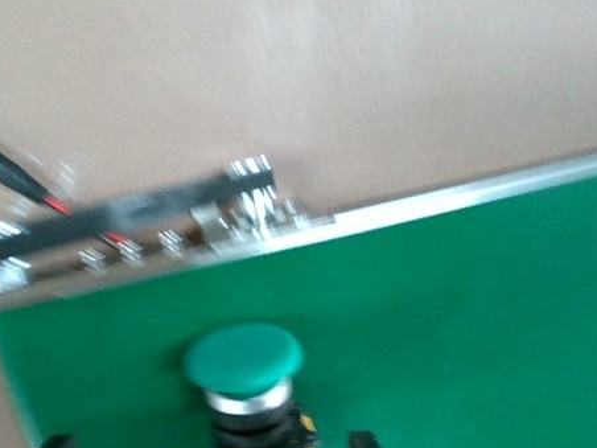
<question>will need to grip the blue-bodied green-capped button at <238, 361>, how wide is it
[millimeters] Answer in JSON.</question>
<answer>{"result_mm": 27}</answer>
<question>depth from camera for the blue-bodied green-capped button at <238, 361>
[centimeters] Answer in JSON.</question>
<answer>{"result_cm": 18.4}</answer>
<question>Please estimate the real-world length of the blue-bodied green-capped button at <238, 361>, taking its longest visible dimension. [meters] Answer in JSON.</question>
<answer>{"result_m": 0.043}</answer>
